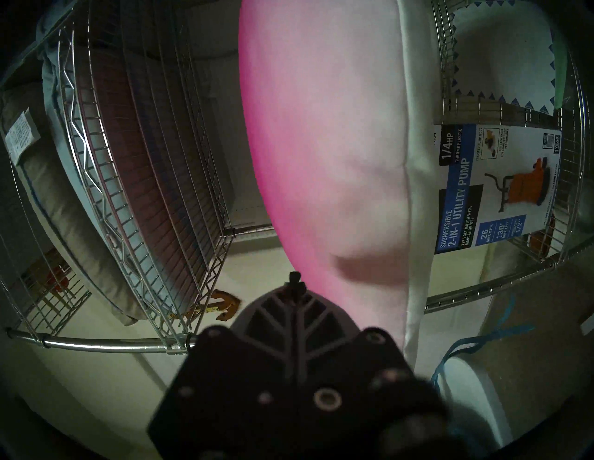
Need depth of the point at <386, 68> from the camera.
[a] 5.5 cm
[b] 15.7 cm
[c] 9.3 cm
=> c
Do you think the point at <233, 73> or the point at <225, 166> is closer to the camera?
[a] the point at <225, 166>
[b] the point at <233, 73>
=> b
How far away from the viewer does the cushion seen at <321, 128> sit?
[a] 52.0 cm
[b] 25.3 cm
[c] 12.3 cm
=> c
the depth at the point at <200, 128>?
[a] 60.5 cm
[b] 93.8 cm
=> a
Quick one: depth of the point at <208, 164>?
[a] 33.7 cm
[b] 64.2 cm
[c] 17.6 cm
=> b
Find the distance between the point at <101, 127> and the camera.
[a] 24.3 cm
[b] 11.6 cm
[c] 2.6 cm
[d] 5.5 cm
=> a
